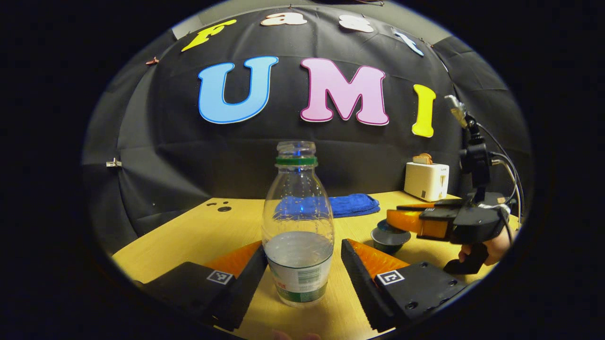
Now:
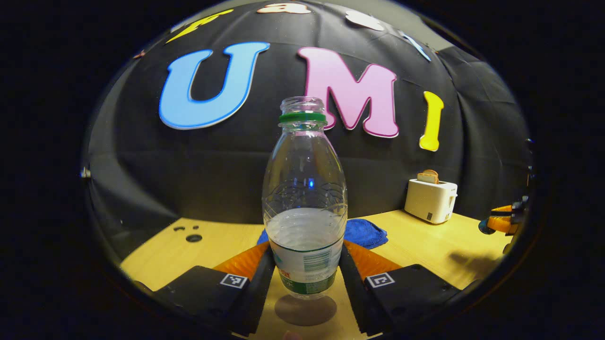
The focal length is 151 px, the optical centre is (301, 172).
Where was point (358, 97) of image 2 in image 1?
[351, 95]
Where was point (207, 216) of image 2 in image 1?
[237, 193]
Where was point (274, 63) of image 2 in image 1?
[284, 73]
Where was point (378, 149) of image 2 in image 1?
[372, 135]
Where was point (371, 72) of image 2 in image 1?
[361, 74]
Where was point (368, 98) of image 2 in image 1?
[360, 95]
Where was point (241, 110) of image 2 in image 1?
[264, 110]
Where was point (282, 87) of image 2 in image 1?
[292, 92]
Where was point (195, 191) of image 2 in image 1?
[229, 171]
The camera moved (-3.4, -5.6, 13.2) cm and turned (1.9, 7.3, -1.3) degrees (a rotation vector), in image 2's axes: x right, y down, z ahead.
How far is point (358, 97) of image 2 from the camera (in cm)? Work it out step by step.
Same point in image 1: (351, 95)
Lens distortion: too large to triangulate
Depth by eye ≈ 35.5 cm
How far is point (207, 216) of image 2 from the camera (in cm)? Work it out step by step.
Same point in image 1: (237, 193)
Lens distortion: too large to triangulate
Depth by eye ≈ 38.5 cm
